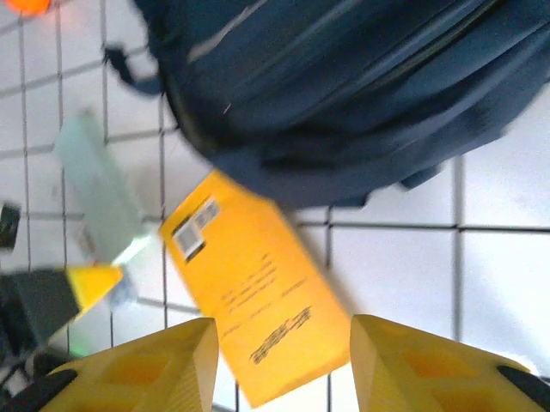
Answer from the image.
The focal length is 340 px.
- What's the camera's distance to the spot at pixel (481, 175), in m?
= 0.238
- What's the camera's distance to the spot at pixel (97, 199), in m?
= 0.411
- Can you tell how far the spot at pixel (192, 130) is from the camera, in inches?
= 11.5
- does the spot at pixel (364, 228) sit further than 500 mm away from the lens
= nope
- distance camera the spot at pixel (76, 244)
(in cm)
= 46.9
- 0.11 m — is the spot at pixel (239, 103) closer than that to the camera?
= nope
